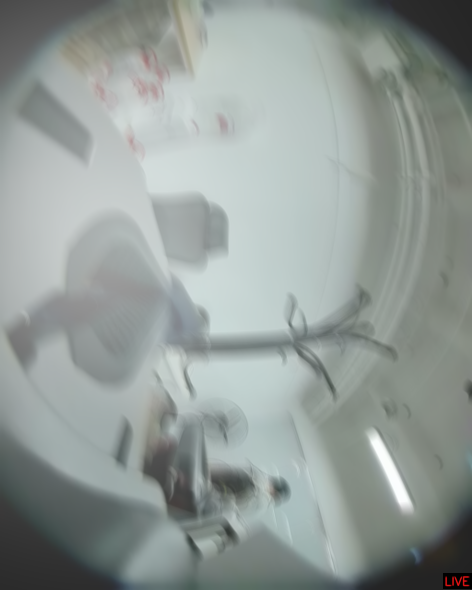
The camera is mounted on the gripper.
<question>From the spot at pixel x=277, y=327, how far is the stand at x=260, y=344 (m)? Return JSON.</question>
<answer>{"result_m": 1.3}</answer>
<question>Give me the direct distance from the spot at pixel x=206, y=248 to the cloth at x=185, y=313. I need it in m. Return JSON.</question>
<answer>{"result_m": 1.0}</answer>
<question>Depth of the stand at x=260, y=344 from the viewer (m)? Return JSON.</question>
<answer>{"result_m": 0.4}</answer>
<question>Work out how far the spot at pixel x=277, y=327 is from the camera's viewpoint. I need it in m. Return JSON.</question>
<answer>{"result_m": 1.6}</answer>
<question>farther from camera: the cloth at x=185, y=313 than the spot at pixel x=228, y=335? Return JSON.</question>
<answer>{"result": false}</answer>
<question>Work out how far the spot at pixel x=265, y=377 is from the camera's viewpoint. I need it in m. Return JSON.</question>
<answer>{"result_m": 2.0}</answer>
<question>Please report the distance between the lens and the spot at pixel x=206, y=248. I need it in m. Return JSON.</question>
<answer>{"result_m": 1.0}</answer>
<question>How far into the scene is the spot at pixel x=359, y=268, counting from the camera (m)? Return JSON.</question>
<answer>{"result_m": 1.4}</answer>
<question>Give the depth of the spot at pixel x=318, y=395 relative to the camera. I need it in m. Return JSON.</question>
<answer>{"result_m": 2.6}</answer>
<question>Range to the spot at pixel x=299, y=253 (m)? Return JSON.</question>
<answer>{"result_m": 1.3}</answer>
